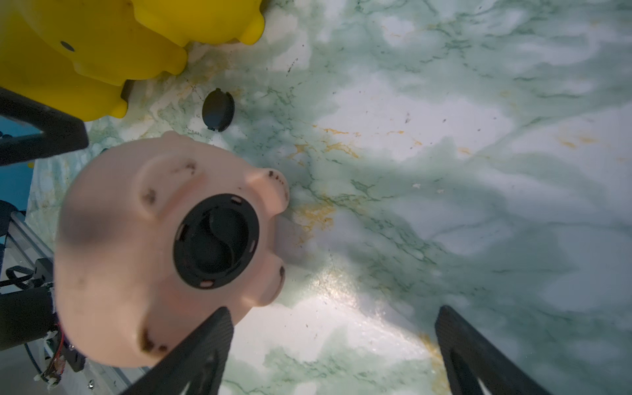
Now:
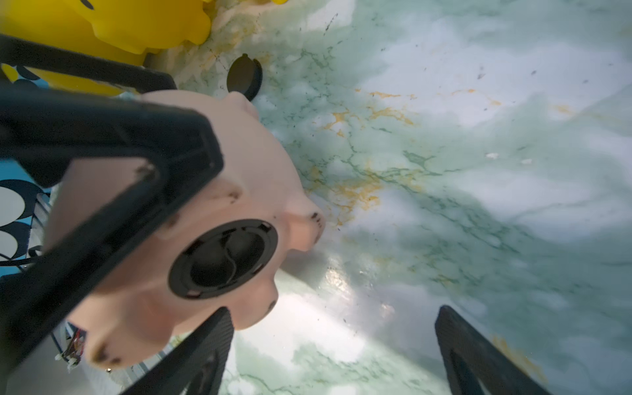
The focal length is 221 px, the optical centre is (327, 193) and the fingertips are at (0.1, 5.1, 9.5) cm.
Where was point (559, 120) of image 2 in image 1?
[462, 159]
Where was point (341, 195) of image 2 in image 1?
[302, 217]
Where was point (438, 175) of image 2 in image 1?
[378, 200]
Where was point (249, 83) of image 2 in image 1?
[222, 114]
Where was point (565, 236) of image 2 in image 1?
[467, 250]
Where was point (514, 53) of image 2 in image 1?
[431, 104]
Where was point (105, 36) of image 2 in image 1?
[86, 72]
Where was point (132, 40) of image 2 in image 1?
[112, 75]
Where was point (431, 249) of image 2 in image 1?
[373, 262]
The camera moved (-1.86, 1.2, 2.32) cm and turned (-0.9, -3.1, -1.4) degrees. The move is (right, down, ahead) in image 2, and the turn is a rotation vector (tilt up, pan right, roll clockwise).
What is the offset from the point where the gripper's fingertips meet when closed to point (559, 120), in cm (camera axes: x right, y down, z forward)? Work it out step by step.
In image 1: (462, 159)
Lens distortion: small
Corrected for the turn = (462, 159) rotated by (0.9, 3.1, 1.4) degrees = (480, 158)
Disparity in x = 480 - 559 = -79 px
Pixels from centre = 480 - 327 = 153 px
Depth = (focal length * move right - pixels from centre * move ahead) / disparity = (221 * (-1.86) - 153 * 2.32) / (-79) = (-411.06 - 354.96) / (-79) = -766.02 / (-79) = 9.7 cm
Right of the camera ~ 10.2 cm
Down from the camera ~ -3.0 cm
From the fingertips = (right, down, depth) - fingertips = (10.2, -3.0, 9.7) - (0.1, 5.1, 9.5) = (10.1, -8.1, 0.2) cm
If I closed now, would that point be between the fingertips? no
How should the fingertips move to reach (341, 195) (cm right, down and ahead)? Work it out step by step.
In image 1: (302, 217)
Lens distortion: small
Corrected for the turn = (302, 217) rotated by (0.9, 3.1, 1.4) degrees = (314, 213)
Disparity in x = 314 - 341 = -27 px
Pixels from centre = 314 - 327 = -13 px
Depth = (focal length * move right - pixels from centre * move ahead) / disparity = (221 * (-1.86) - (-13) * 2.32) / (-27) = (-411.06 - (-30.16)) / (-27) = -380.9 / (-27) = 14.1 cm
Right of the camera = (x - centre x) * depth / focal length = (341 - 327) * 14.1 / 221 = 0.9 cm
Down from the camera = (y - centre y) * depth / focal length = (195 - 193) * 14.1 / 221 = 0.1 cm
From the fingertips = (right, down, depth) - fingertips = (0.9, 0.1, 14.1) - (0.1, 5.1, 9.5) = (0.8, -5.0, 4.6) cm
If I closed now, would that point be between the fingertips? no
